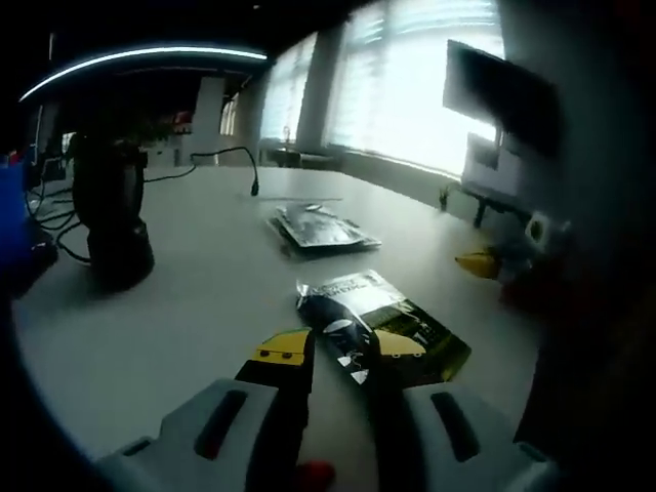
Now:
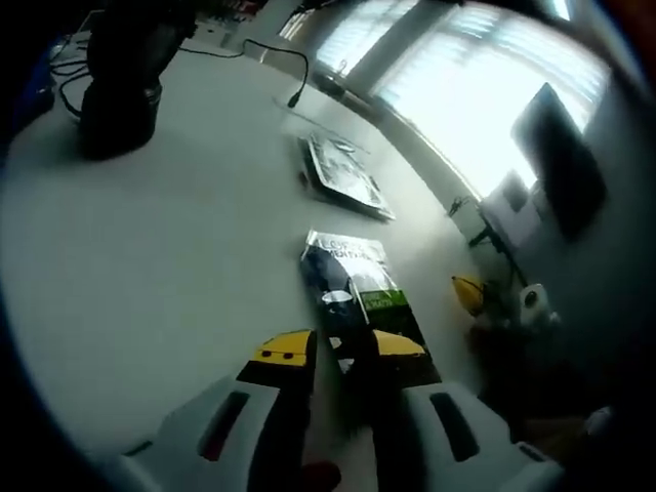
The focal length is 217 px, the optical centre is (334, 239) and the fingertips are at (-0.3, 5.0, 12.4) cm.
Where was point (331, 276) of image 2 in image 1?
[328, 312]
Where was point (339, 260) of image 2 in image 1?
[333, 298]
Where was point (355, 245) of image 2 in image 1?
[346, 281]
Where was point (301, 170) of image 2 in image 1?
[282, 244]
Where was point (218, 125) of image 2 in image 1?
[202, 236]
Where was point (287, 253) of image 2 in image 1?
[285, 307]
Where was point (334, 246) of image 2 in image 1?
[326, 289]
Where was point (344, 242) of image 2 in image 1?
[335, 283]
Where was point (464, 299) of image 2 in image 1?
[477, 270]
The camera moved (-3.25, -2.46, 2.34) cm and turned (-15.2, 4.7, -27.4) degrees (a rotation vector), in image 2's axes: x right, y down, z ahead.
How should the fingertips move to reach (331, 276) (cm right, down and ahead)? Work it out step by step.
Match in image 1: (328, 312)
Lens distortion: small
With the camera's turn undone = (328, 312) rotated by (15.2, -4.7, 27.4) degrees = (293, 240)
Parallax in x = 293 - 331 = -38 px
Pixels from centre = 293 - 334 = -41 px
Depth = (focal length × move right - pixels from centre × move ahead) / parallax = (217 × (-3.25) - (-41) × 2.34) / (-38) = (-705.25 - (-95.94)) / (-38) = -609.31 / (-38) = 16.0 cm
Right of the camera = (x - centre x) × depth / focal length = (331 - 334) × 16.0 / 217 = -0.2 cm
Down from the camera = (y - centre y) × depth / focal length = (276 - 239) × 16.0 / 217 = 2.7 cm
From the fingertips = (right, down, depth) - fingertips = (-0.2, 2.7, 16.0) - (-0.3, 5.0, 12.4) = (0.1, -2.3, 3.6) cm
Between the fingers? no
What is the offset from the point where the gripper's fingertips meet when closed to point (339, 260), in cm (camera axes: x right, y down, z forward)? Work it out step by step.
Match in image 1: (333, 298)
Lens distortion: small
With the camera's turn undone = (333, 298) rotated by (15.2, -4.7, 27.4) degrees = (303, 230)
Parallax in x = 303 - 339 = -36 px
Pixels from centre = 303 - 334 = -31 px
Depth = (focal length × move right - pixels from centre × move ahead) / parallax = (217 × (-3.25) - (-31) × 2.34) / (-36) = (-705.25 - (-72.54)) / (-36) = -632.71 / (-36) = 17.6 cm
Right of the camera = (x - centre x) × depth / focal length = (339 - 334) × 17.6 / 217 = 0.4 cm
Down from the camera = (y - centre y) × depth / focal length = (260 - 239) × 17.6 / 217 = 1.7 cm
From the fingertips = (right, down, depth) - fingertips = (0.4, 1.7, 17.6) - (-0.3, 5.0, 12.4) = (0.7, -3.3, 5.2) cm
Between the fingers? no
